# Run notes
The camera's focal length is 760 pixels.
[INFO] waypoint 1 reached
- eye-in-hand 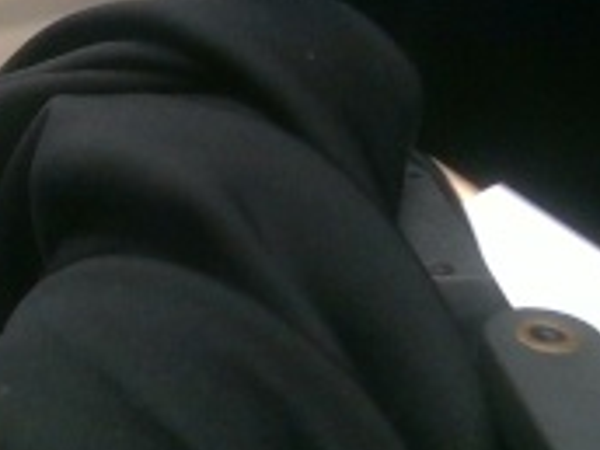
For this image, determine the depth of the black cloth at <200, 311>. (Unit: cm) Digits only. 7.0
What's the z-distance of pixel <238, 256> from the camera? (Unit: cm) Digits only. 7.5
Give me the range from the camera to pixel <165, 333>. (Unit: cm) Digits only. 6.8
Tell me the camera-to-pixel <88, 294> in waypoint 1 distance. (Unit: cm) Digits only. 7.1
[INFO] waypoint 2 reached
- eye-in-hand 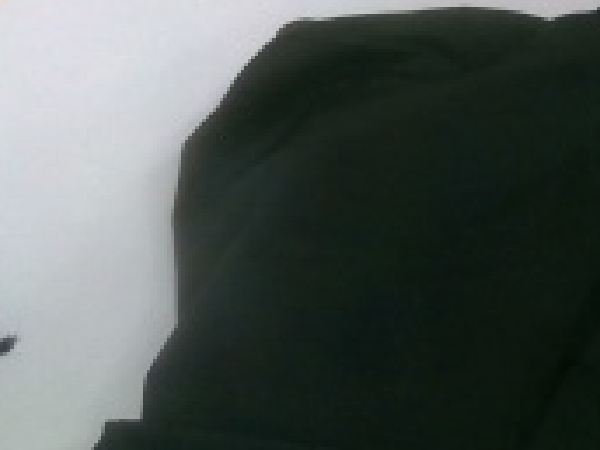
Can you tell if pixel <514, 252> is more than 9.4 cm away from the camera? Yes
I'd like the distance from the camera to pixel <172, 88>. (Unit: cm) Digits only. 32.3
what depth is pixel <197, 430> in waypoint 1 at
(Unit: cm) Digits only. 6.3
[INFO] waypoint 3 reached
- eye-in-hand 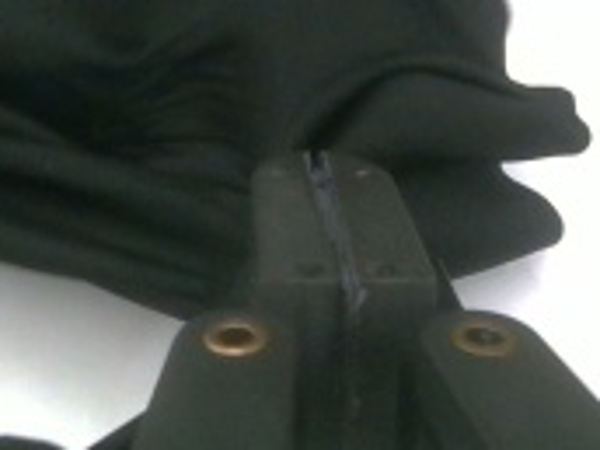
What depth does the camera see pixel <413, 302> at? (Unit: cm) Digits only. 8.1
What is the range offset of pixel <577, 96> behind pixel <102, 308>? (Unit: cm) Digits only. 7.0
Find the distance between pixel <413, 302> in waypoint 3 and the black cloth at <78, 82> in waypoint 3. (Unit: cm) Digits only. 10.3
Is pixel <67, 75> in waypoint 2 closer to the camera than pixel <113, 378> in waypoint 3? No
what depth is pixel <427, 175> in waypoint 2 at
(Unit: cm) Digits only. 21.7
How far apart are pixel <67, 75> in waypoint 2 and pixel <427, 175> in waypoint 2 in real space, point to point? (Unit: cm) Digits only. 18.5
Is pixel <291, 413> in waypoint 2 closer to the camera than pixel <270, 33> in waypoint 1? No
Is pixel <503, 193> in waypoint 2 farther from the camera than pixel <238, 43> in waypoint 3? Yes
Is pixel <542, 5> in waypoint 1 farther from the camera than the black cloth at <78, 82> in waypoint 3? Yes
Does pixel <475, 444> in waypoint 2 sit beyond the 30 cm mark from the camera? No
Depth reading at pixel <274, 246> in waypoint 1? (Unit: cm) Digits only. 7.7
